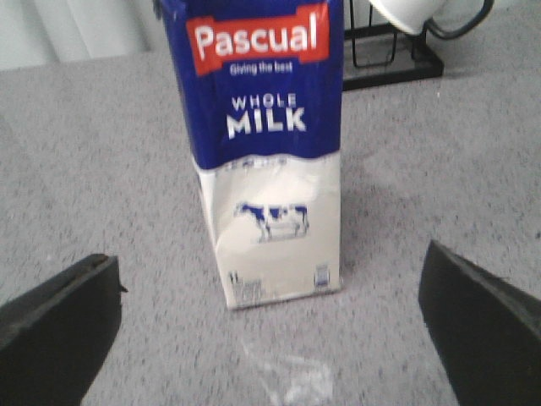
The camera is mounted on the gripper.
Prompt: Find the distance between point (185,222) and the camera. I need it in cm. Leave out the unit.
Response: 33.3

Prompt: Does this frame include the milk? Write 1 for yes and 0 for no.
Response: 1

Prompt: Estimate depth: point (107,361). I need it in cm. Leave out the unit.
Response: 25.0

